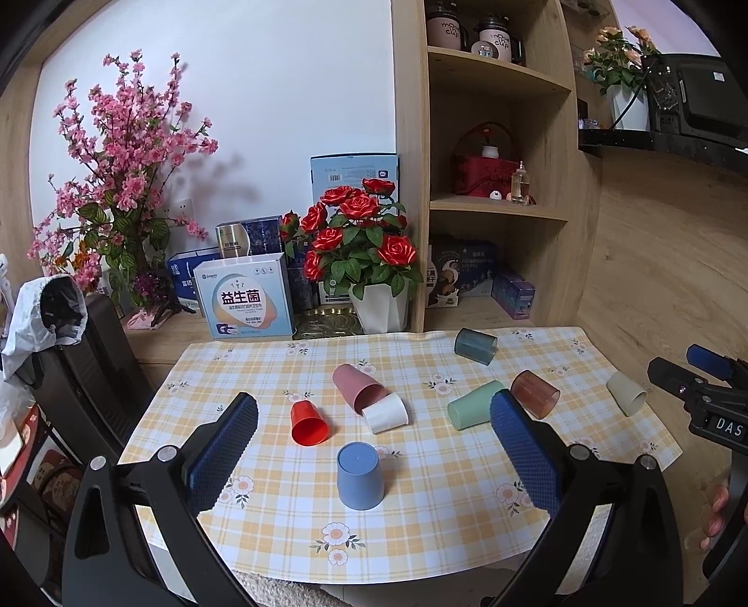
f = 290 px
Which way the brown cup at <536, 395> moves to reach the pink cup at <359, 388>, left or right in the image: left.
The brown cup at <536, 395> sits, compared with the red cup at <310, 431>, to the right in the photo.
To reach the blue cup at <359, 470>, the brown cup at <536, 395> would have to move horizontally in the image, toward the left.
